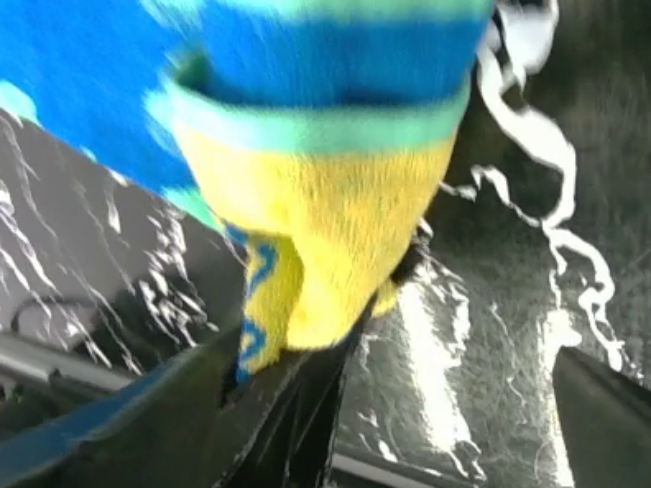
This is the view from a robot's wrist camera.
Depth to the point at (x=485, y=478), please. Answer: 274 mm
From where this photo was taken, how far away is the point at (x=245, y=217)? Answer: 169 mm
Can you tell if the point at (x=209, y=114) is more than 95 mm away from the camera? Answer: yes
Where along the depth axis is the point at (x=406, y=217), counting from the camera? Answer: 161 mm
depth of the point at (x=239, y=142) Answer: 150 mm
What distance separates the point at (x=615, y=137) from the point at (x=485, y=478)? Answer: 175 mm
Give me the direct distance from the point at (x=239, y=142) to the point at (x=406, y=217). Answer: 44 mm
Camera distance of the point at (x=373, y=132)? Answer: 145 mm
